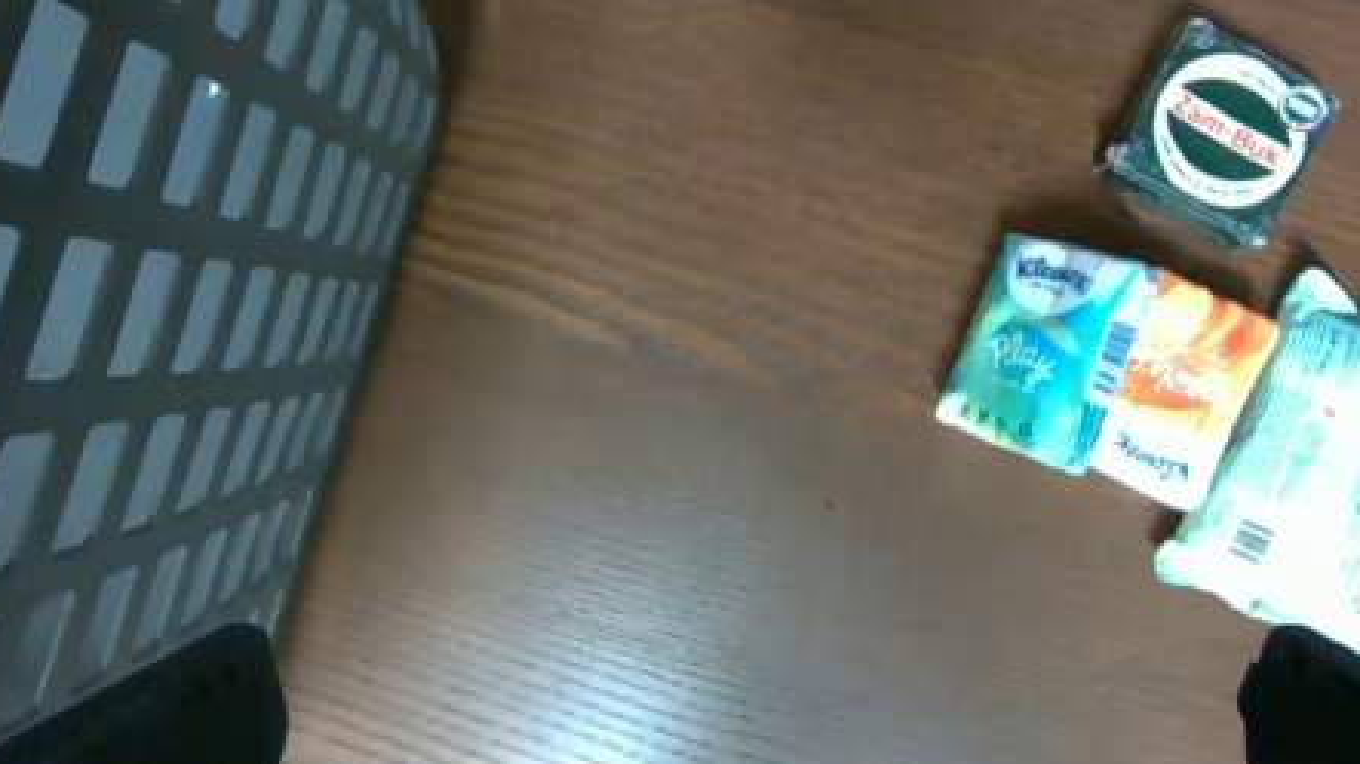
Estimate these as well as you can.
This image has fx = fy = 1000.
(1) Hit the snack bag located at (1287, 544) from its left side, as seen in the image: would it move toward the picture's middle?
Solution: no
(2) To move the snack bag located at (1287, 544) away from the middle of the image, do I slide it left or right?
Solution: right
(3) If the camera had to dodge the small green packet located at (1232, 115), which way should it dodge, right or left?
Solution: left
